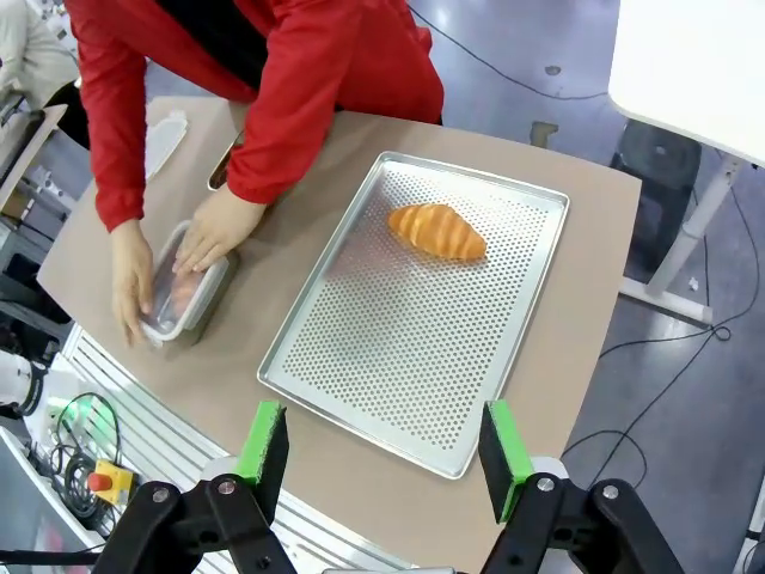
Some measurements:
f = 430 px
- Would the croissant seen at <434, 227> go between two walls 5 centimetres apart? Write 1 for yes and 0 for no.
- 0
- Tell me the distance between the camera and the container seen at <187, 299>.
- About 62.4 centimetres.
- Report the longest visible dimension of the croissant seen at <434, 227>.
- About 14.3 centimetres.
